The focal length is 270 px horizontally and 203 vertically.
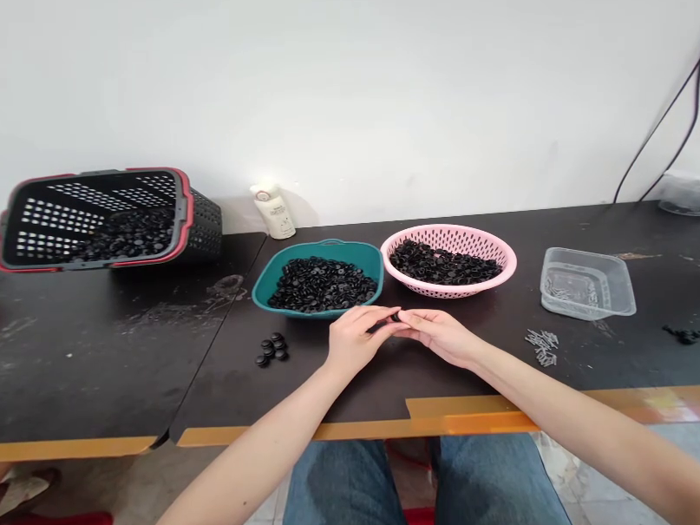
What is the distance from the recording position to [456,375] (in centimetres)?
40.7

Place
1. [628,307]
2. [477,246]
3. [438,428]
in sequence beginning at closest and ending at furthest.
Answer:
[438,428]
[628,307]
[477,246]

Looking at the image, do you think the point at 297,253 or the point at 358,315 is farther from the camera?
the point at 297,253

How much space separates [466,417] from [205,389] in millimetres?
357

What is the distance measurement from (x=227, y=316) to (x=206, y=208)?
1.085 feet

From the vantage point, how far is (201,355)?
1.532 ft

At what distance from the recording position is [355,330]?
34.7cm

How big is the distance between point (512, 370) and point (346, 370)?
19.6cm

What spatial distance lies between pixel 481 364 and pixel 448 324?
0.226 ft

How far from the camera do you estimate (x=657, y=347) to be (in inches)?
15.16

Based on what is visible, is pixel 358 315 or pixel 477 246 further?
pixel 477 246

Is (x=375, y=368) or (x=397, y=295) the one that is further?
(x=397, y=295)

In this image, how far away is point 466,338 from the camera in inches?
13.41

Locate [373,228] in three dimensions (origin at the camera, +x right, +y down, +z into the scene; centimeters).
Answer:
(7.0, -13.4, 79.1)

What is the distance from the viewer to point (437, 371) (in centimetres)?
41.2

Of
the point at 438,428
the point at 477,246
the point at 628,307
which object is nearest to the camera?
the point at 438,428

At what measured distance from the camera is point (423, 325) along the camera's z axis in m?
0.353

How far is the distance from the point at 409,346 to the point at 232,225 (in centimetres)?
63.2

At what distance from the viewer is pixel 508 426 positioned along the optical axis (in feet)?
1.073

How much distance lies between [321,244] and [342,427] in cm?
38.5

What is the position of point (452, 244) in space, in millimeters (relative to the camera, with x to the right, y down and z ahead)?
(225, -52, 593)

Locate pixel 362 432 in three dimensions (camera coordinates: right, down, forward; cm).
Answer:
(1.5, 27.2, 34.5)

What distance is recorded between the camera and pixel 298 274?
0.554 metres
